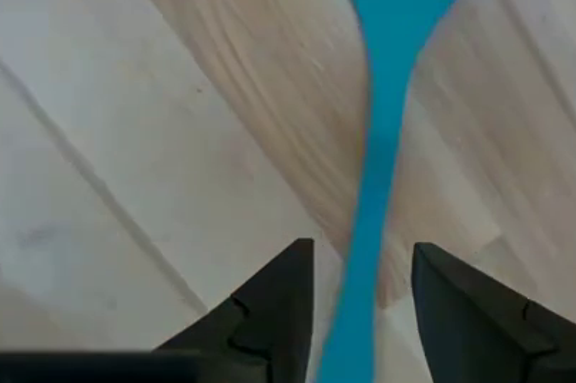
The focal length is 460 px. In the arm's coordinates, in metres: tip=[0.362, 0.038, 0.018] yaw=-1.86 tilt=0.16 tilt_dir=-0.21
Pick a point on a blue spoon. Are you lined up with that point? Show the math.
Blue spoon: at (381, 137)
Spot straight below the gripper: (359, 227)
Gap right in the image ≈ 0.006 m
Gap up in the image ≈ 0.027 m
Image right, in the arm's axes = (cos(yaw), sin(yaw)) = (cos(-1.86), sin(-1.86)) = (-0.285, -0.958)
Image up, in the arm's axes = (-sin(yaw), cos(yaw)) = (0.958, -0.285)
Move = gap right · image right + gap up · image up = 0.006 · (-0.285, -0.958) + 0.027 · (0.958, -0.285) = (0.024, -0.013) m
Target = tip + move = (0.362, 0.038) + (0.024, -0.013) = (0.386, 0.025) m
Length of the move = √(0.024² + (-0.013)²) = 0.027 m
Lined up (within 0.02 m)? 0.027 ≥ 0.02, so no
